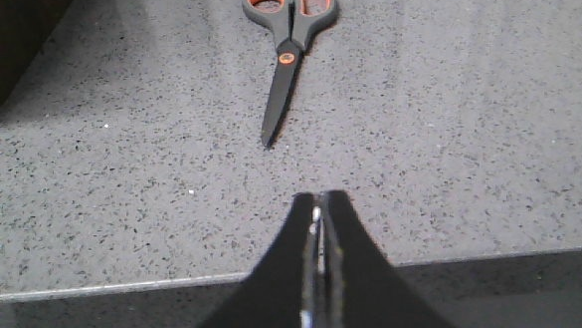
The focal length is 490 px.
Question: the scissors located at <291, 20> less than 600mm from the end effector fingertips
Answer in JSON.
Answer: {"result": true}

